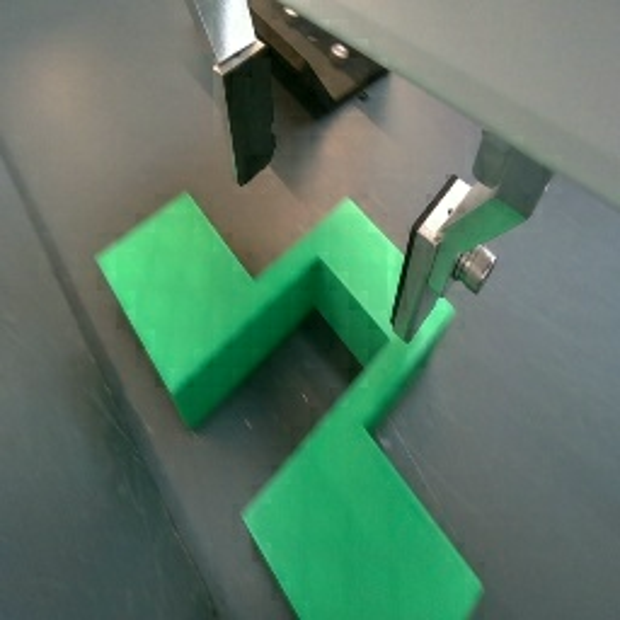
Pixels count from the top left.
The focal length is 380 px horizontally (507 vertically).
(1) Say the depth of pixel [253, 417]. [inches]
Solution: 6.4 in
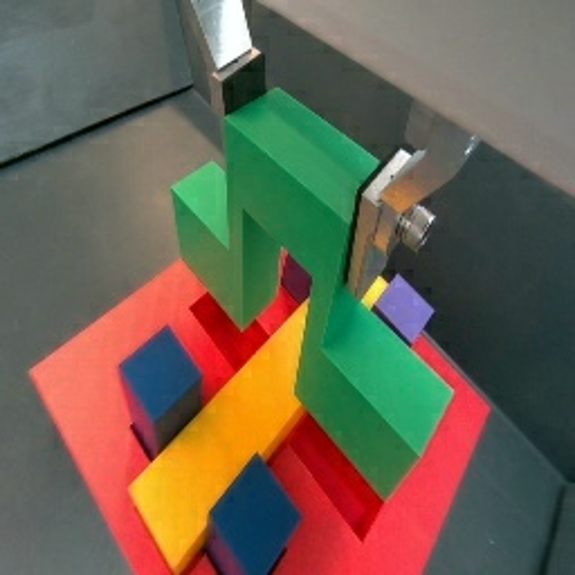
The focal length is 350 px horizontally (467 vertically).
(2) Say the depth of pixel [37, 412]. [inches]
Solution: 10.1 in
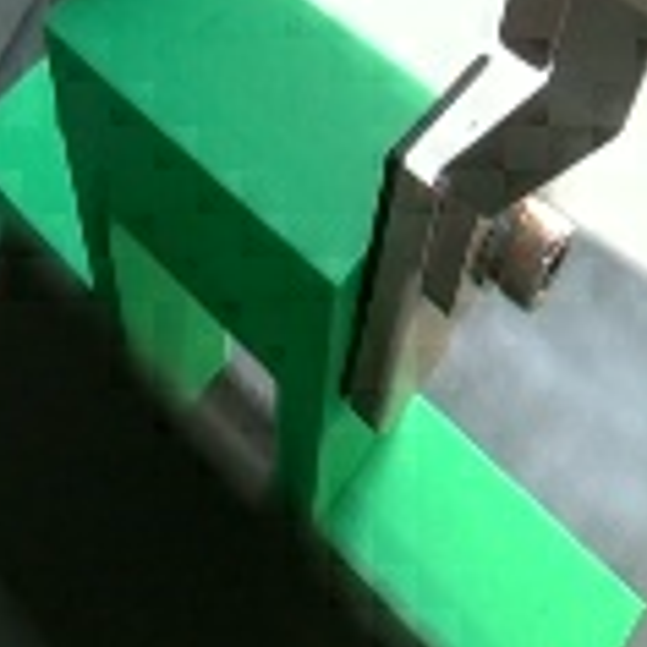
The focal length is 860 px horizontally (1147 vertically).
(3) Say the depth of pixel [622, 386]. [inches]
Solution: 17.2 in
